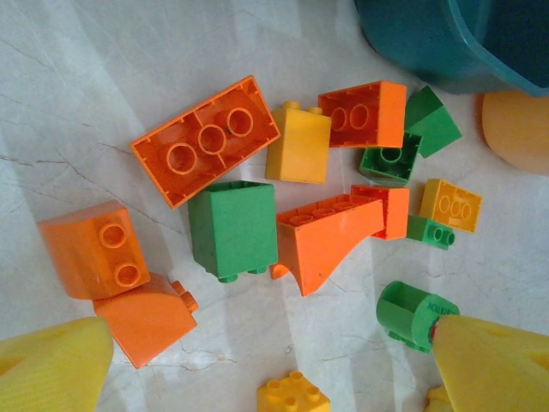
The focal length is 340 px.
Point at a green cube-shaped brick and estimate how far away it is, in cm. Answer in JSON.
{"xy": [233, 214], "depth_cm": 14.7}
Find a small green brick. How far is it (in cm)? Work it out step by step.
Pixel: (425, 231)
Endpoints: (427, 243), (433, 221)
Size in pixels = √((433 − 427)² + (243 − 221)²) = 23 px
True size ≈ 1.5 cm
Depth = focal length × true size / size in pixels = 340 × 1.5 / 23 = 22.2 cm
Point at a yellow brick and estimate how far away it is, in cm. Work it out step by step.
Pixel: (298, 154)
Endpoints: (295, 181), (302, 110)
Size in pixels = √((302 − 295)² + (181 − 110)²) = 71 px
True size ≈ 3.8 cm
Depth = focal length × true size / size in pixels = 340 × 3.8 / 71 = 18.2 cm
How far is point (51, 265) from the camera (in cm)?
14.0
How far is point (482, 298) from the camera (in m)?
0.342
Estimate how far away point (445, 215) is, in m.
0.252
